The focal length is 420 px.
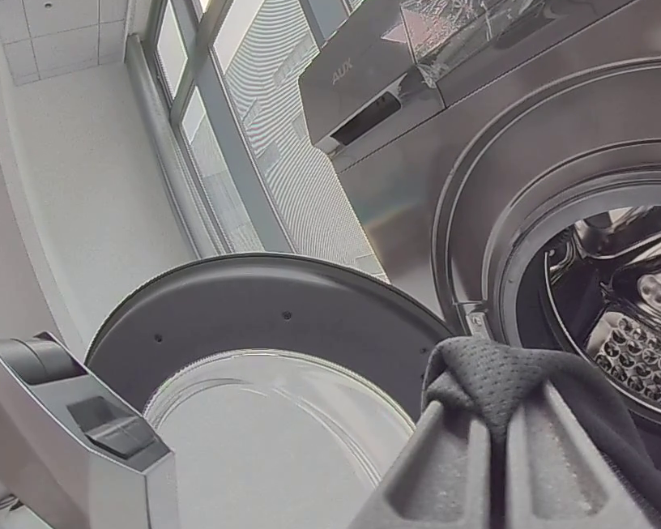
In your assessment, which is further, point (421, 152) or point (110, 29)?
point (110, 29)

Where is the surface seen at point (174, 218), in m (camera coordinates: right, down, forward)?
(-1.385, -0.350, 3.872)

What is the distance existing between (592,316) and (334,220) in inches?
65.83

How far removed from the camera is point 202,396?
0.422 meters

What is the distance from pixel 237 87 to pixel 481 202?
8.441 ft

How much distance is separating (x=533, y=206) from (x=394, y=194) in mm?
151

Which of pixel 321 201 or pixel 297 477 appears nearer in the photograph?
pixel 297 477

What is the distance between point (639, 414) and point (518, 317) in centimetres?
18.3

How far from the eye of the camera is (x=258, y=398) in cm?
40.9

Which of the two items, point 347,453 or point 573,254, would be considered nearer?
point 347,453

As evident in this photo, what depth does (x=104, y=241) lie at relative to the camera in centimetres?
358.0

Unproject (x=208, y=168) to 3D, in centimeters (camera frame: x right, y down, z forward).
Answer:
(-102.7, -74.1, 355.8)

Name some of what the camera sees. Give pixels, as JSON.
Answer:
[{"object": "cloth", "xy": [503, 379]}]

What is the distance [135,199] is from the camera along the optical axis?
374.7cm

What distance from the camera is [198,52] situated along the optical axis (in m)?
2.754

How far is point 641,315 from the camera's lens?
1.758ft

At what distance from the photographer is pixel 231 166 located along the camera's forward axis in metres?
2.872

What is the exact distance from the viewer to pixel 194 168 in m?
3.859
